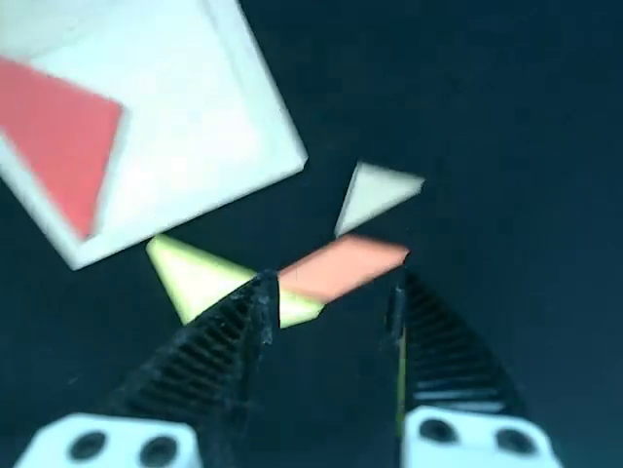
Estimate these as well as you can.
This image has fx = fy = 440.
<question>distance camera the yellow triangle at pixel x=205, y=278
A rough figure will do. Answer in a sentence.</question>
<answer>Looking through the camera, the yellow triangle at pixel x=205, y=278 is about 9 inches away.</answer>
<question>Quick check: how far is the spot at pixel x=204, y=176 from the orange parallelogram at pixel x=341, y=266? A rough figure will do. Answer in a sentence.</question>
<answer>The distance separating the spot at pixel x=204, y=176 and the orange parallelogram at pixel x=341, y=266 is roughly 3 inches.</answer>
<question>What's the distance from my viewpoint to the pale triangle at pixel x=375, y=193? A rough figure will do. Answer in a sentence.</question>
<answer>From where the picture was taken, the pale triangle at pixel x=375, y=193 is about 9 inches away.</answer>
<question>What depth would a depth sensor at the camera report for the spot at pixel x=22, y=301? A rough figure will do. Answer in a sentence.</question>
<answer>Along the camera's viewing axis, the spot at pixel x=22, y=301 is 8 inches out.</answer>
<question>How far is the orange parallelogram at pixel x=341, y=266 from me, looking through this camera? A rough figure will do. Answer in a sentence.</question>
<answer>Measured from the camera, the orange parallelogram at pixel x=341, y=266 is 10 inches away.</answer>
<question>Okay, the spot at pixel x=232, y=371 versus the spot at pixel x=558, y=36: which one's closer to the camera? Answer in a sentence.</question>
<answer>Comparing the spot at pixel x=232, y=371 with the spot at pixel x=558, y=36, the nearer to the camera is the spot at pixel x=232, y=371.</answer>
